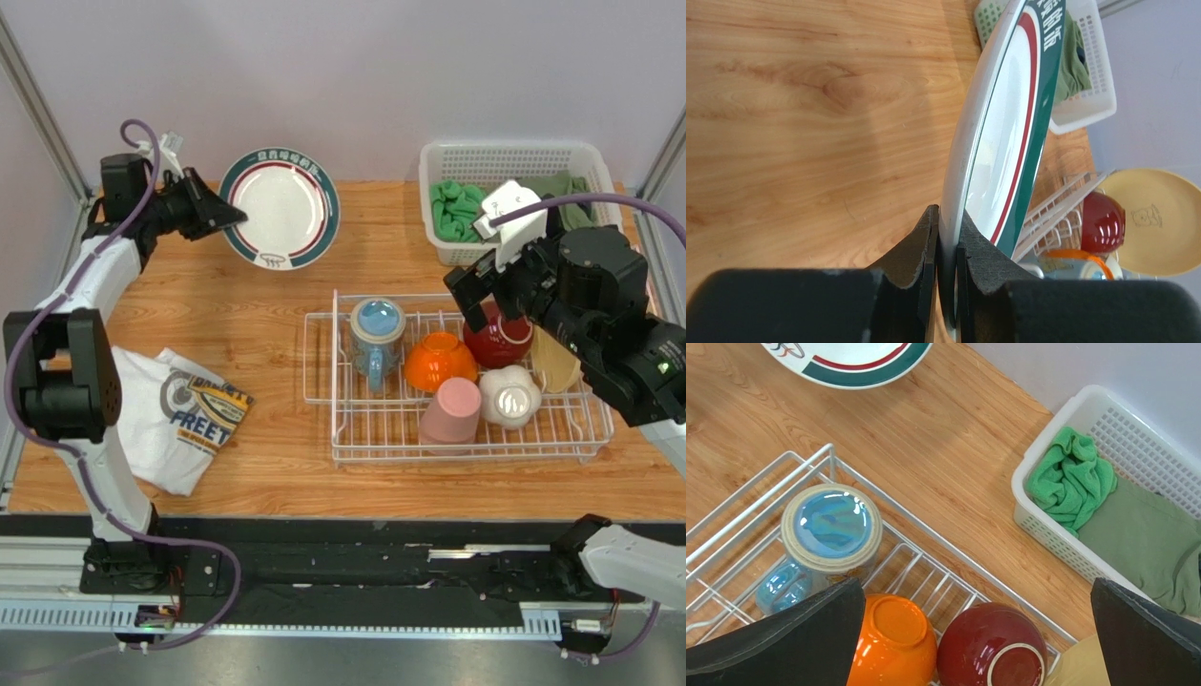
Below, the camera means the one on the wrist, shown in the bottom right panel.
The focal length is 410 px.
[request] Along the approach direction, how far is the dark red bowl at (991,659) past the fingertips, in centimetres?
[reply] 6.8cm
